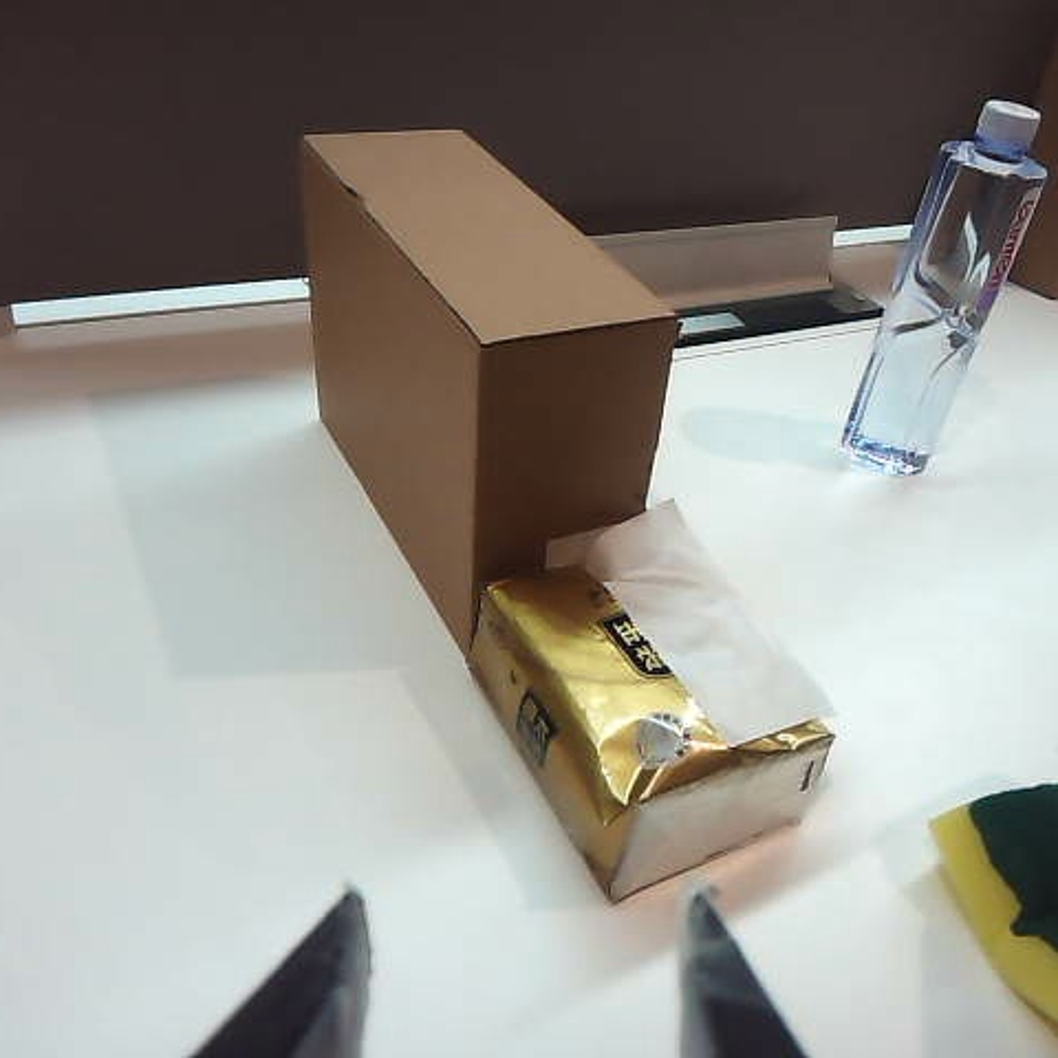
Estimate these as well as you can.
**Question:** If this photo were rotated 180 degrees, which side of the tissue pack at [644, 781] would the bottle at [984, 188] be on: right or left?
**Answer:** left

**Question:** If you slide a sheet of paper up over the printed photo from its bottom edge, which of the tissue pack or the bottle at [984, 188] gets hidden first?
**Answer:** the tissue pack

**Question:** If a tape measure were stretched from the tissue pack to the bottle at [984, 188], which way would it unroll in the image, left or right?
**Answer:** right

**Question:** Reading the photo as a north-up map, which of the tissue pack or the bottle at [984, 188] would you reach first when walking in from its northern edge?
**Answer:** the bottle

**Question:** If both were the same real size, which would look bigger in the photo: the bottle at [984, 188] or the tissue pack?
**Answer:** the tissue pack

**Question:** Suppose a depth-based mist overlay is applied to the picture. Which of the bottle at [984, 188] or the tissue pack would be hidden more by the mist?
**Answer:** the bottle

